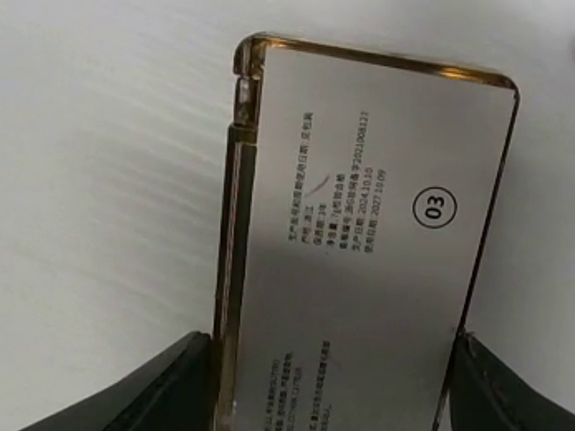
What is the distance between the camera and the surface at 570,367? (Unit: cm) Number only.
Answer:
16.0
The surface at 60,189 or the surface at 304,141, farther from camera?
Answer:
surface at 60,189
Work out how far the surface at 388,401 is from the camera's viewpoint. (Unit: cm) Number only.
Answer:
13.6
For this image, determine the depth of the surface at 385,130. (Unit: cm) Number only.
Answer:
12.0
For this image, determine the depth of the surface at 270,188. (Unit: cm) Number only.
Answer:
12.4
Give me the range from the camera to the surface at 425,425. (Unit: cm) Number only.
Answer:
13.8
